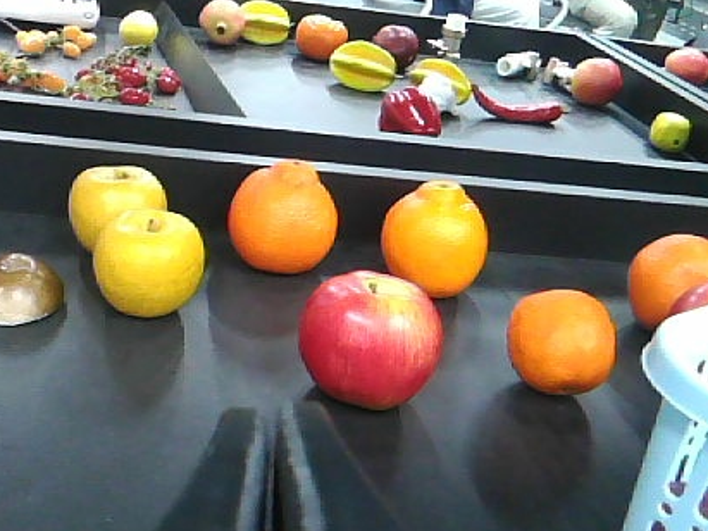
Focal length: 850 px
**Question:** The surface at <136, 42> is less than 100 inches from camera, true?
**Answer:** yep

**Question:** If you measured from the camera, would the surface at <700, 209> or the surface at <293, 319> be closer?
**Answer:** the surface at <293, 319>

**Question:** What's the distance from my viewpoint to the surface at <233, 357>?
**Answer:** 24.1 inches

